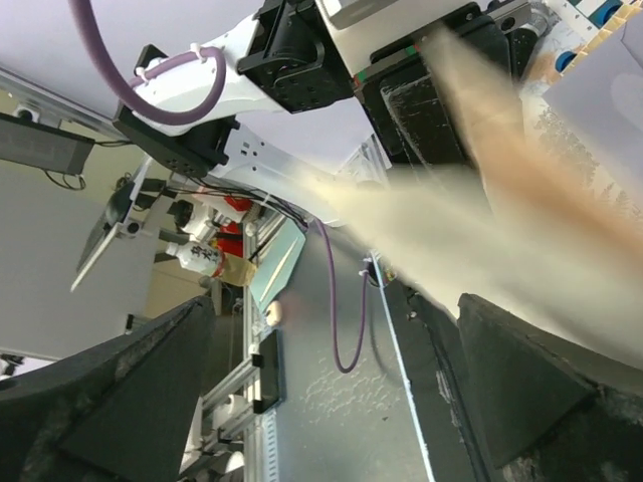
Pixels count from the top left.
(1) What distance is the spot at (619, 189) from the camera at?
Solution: Around 18 in.
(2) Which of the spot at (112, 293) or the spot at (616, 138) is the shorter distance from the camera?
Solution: The spot at (616, 138), I think.
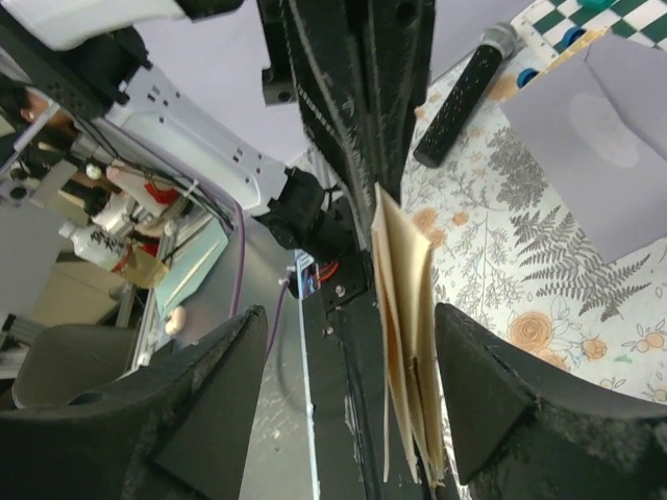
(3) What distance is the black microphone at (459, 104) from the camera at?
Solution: Around 24 in.
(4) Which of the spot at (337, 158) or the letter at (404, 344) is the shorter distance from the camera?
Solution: The letter at (404, 344), I think.
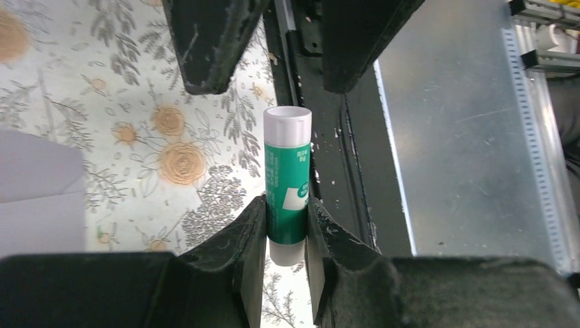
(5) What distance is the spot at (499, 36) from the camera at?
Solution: Around 22 in.
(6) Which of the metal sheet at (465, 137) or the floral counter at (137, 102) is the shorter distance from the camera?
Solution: The floral counter, I think.
